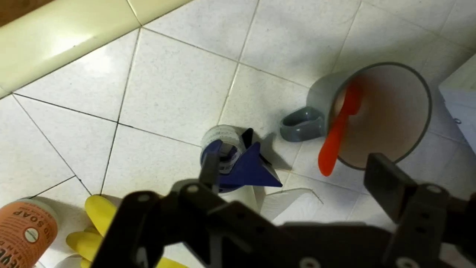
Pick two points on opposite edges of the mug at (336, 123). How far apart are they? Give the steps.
Actual size: about 13.4 cm
Opposite edges: (281, 135), (431, 103)
Size in pixels = sqrt((431 - 281)^2 + (135 - 103)^2) = 153 px
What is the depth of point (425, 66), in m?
0.336
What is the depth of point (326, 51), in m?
0.315
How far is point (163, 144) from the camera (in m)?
0.323
